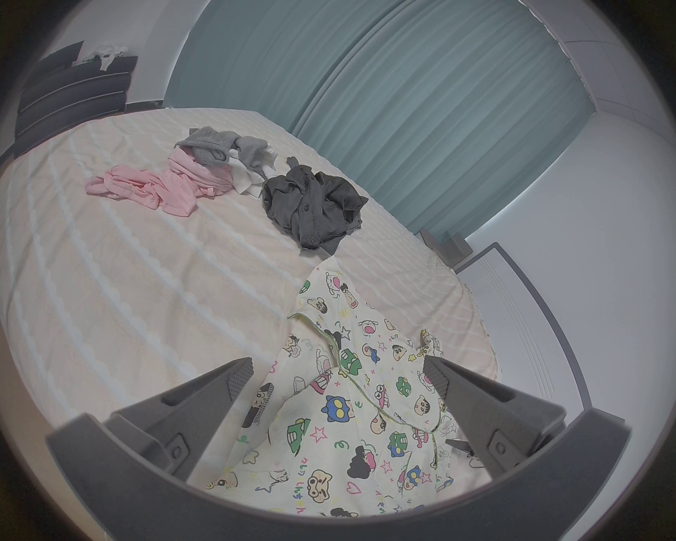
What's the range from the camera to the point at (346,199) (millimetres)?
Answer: around 479 mm
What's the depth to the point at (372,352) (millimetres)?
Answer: around 354 mm
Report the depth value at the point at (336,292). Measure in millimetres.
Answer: around 367 mm
